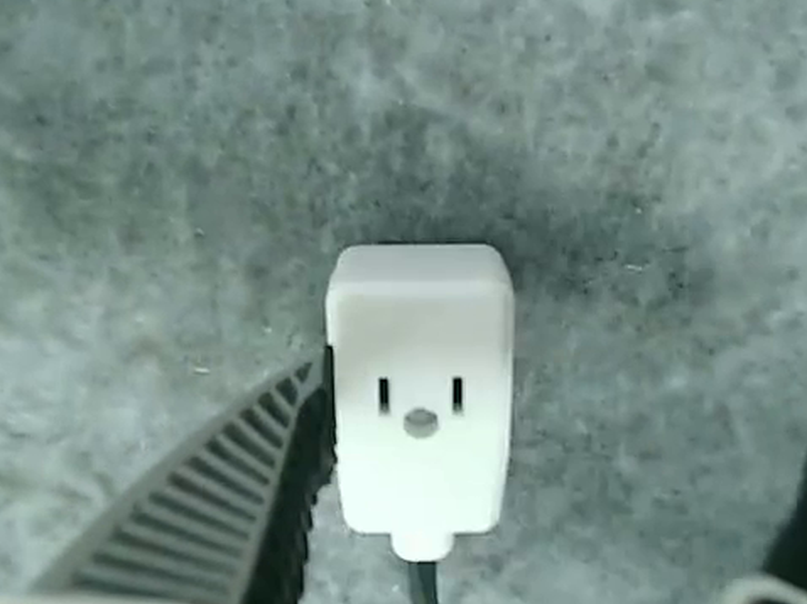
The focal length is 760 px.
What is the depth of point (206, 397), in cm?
15.3
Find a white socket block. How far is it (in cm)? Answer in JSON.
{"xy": [416, 312], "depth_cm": 11.8}
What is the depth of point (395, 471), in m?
0.123
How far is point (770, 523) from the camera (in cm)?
16.0
